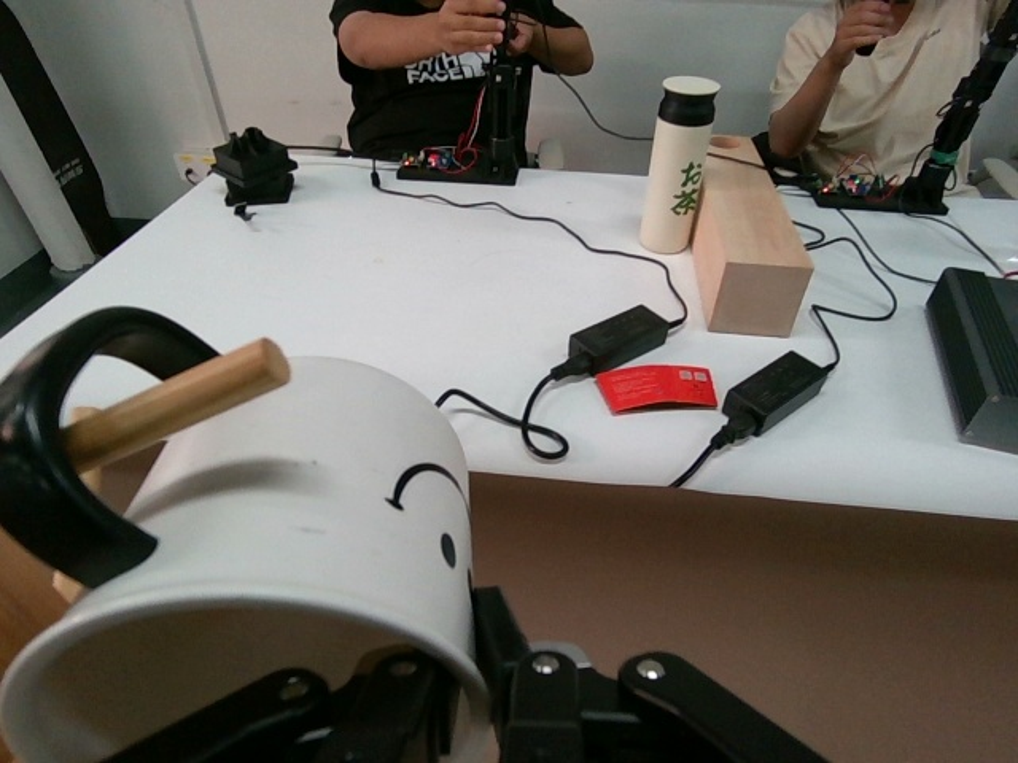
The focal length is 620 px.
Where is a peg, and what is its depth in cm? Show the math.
Pixel: (175, 406)
Endpoints: (165, 380), (186, 428)
Size in pixels = √((186 − 165)² + (428 − 380)²) = 52 px
Actual size ≈ 1.0 cm
Distance = focal length × actual size / size in pixels = 620 × 1.0 / 52 = 11.9 cm
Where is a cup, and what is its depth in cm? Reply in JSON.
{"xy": [272, 525], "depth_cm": 11.3}
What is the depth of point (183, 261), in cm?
79.9
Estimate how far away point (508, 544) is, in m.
0.477
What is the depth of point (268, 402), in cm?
14.6
